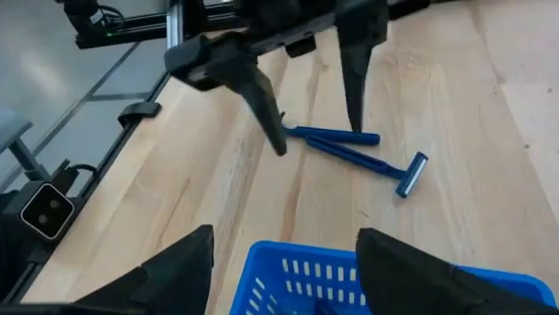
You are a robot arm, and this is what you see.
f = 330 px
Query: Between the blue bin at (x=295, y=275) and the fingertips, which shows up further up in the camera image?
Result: In the camera image, the fingertips appear further up.
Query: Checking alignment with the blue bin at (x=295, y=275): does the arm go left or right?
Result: Should be right.
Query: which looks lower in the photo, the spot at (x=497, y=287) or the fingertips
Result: The spot at (x=497, y=287) is lower in the photo.
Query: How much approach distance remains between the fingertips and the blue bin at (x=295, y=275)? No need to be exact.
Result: Something like 8 centimetres.
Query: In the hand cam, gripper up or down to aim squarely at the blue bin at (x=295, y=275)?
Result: Down.
